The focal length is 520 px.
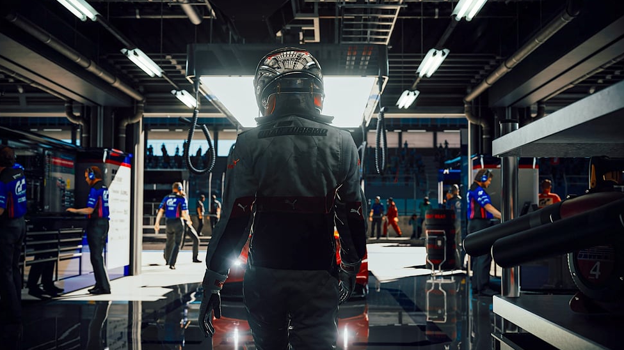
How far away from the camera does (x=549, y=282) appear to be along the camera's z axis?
7916 millimetres

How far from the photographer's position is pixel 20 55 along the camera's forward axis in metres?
6.49

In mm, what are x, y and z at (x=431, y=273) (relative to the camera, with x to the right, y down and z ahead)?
(2300, 1889, 9939)

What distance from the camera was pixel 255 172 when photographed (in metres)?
2.22

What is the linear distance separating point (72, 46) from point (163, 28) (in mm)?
1330

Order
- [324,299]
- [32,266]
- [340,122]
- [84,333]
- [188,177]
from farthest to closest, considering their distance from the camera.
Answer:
[188,177], [340,122], [32,266], [84,333], [324,299]

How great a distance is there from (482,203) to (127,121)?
6684 mm

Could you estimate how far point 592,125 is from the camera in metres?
0.85

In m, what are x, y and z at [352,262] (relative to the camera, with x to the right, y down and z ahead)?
(0.18, 0.39, 2.33)

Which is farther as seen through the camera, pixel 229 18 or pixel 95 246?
pixel 95 246

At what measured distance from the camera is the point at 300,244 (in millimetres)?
2078

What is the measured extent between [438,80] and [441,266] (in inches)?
143

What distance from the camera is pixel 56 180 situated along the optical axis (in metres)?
8.82

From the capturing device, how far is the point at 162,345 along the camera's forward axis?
14.1 ft

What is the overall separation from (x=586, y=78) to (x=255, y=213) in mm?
7956

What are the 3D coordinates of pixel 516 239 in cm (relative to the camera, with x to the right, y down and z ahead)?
(27, 9, 69)

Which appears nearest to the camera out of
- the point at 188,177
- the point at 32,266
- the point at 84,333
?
the point at 84,333

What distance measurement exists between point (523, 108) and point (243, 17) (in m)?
6.67

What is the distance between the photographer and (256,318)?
82.4 inches

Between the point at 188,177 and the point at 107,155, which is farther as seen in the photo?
the point at 188,177

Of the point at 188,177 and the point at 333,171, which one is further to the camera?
the point at 188,177

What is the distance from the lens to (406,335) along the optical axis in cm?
468

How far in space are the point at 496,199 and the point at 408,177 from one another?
20.1 metres
